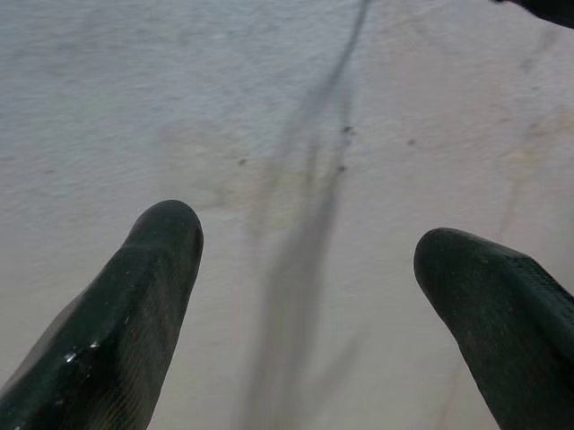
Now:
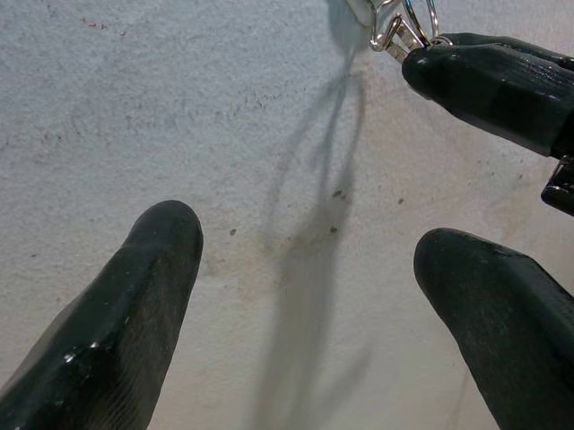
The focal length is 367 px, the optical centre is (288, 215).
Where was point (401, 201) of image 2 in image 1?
[411, 142]
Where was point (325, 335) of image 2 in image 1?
[329, 278]
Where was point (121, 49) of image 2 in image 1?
out of view
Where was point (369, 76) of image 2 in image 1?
[384, 4]
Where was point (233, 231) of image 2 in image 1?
[242, 161]
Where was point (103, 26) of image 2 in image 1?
out of view
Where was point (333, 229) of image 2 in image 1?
[340, 168]
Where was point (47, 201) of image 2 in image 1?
[60, 115]
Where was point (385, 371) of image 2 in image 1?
[387, 320]
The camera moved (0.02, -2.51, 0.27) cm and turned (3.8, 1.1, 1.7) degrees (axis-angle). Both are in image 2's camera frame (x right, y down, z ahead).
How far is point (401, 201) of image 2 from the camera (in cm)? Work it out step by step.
In image 1: (411, 142)
Lens distortion: small
Corrected for the turn = (411, 142) rotated by (-3.8, -1.1, -1.7) degrees = (400, 164)
Parallax in y = 164 - 201 = -37 px
Pixels from centre = 164 - 215 = -51 px
Depth = (focal length * move down - pixels from centre * move ahead) / parallax = (367 * (-2.51) - (-51) * 0.27) / (-37) = (-921.17 - (-13.77)) / (-37) = -907.4 / (-37) = 24.5 cm
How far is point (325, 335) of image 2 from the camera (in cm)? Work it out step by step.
In image 1: (329, 278)
Lens distortion: small
Corrected for the turn = (329, 278) rotated by (-3.8, -1.1, -1.7) degrees = (325, 302)
Parallax in y = 302 - 335 = -33 px
Pixels from centre = 302 - 215 = 87 px
Depth = (focal length * move down - pixels from centre * move ahead) / parallax = (367 * (-2.51) - 87 * 0.27) / (-33) = (-921.17 - 23.49) / (-33) = -944.66 / (-33) = 28.6 cm
